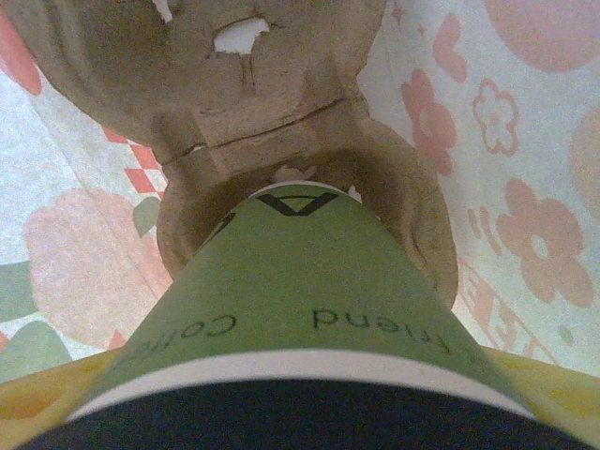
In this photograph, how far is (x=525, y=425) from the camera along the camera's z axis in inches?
2.02

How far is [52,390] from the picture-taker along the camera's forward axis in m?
0.06

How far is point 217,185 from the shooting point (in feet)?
0.43

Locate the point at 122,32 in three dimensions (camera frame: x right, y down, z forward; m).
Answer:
(-0.053, -0.059, 0.111)

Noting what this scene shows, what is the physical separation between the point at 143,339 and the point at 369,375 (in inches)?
1.55

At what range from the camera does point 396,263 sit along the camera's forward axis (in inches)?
3.33

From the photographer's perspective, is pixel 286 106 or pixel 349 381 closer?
pixel 349 381

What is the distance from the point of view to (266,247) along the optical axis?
83mm

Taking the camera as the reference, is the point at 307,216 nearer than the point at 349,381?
No

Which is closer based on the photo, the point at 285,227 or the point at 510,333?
the point at 285,227

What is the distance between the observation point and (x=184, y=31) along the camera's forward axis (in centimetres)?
12.3

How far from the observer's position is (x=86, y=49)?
0.337 feet

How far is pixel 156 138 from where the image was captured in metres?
0.12

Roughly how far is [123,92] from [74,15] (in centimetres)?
2.2

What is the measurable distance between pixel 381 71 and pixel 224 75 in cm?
7.4

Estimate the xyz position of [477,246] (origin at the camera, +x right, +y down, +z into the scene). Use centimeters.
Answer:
(9.3, 1.0, 18.7)

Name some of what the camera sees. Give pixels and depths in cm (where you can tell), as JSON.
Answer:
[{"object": "brown pulp carrier", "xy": [417, 220]}, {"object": "black lid", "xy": [282, 427], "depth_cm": 4.5}, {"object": "floral paper bag", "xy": [497, 112]}]
